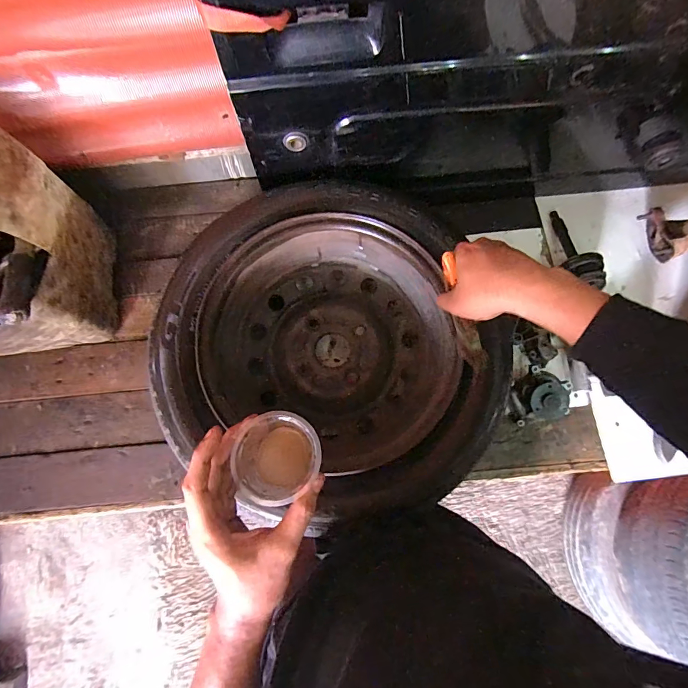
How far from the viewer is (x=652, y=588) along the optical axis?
0.85 m

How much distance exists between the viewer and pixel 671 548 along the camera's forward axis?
32.88 inches

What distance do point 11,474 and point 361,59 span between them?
86.1 cm

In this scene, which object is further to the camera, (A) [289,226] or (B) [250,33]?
(A) [289,226]

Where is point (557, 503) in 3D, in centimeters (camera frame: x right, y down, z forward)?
(70.1, 52.3, 129.7)

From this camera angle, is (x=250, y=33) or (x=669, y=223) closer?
(x=250, y=33)

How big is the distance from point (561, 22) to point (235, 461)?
1104mm

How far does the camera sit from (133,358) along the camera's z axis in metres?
0.73

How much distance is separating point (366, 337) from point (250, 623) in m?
0.45

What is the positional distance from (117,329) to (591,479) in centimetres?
131.3

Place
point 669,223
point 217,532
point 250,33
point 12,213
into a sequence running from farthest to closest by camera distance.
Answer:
point 669,223 > point 12,213 > point 250,33 > point 217,532

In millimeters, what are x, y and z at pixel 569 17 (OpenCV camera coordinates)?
(489, -706, 855)

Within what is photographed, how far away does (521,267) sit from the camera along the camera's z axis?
1.218ft

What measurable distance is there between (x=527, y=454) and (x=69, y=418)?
2.726 ft

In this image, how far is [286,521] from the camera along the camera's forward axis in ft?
1.00

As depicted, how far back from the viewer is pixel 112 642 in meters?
1.30

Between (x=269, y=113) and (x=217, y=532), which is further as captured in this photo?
(x=269, y=113)

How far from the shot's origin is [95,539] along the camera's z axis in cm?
135.3

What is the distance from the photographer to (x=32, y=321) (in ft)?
1.90

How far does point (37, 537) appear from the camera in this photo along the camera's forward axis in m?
1.34

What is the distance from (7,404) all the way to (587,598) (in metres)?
1.50

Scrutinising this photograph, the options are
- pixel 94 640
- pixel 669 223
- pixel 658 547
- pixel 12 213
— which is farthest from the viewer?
pixel 94 640

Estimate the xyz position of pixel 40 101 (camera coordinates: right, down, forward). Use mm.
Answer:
(-420, -336, 547)
